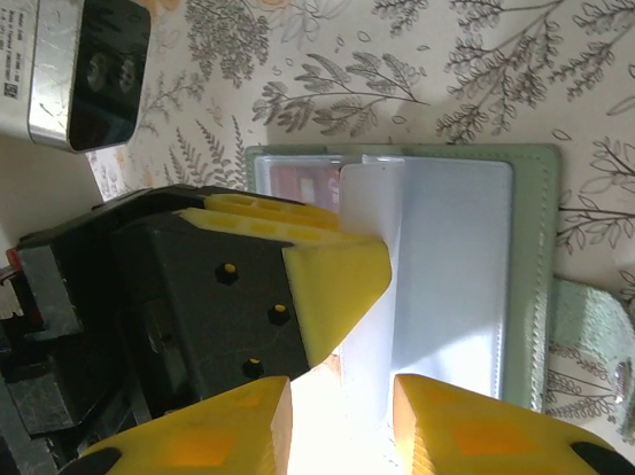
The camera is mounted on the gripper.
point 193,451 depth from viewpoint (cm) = 7
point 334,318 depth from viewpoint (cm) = 13
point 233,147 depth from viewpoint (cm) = 26
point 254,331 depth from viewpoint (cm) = 12
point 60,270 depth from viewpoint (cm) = 11
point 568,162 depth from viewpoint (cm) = 13
